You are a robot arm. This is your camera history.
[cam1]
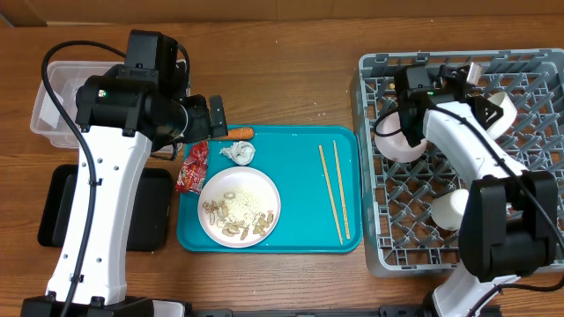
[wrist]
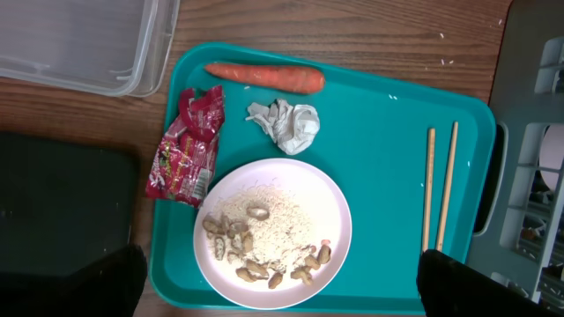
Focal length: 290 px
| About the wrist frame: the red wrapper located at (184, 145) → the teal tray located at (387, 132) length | 24.4 cm. |
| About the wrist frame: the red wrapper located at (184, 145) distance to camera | 29.9 cm. |
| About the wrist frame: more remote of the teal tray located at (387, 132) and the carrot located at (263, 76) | The teal tray. |
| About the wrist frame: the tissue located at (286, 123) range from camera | 30.5 cm. |
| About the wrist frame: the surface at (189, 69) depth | 30.5 cm. |
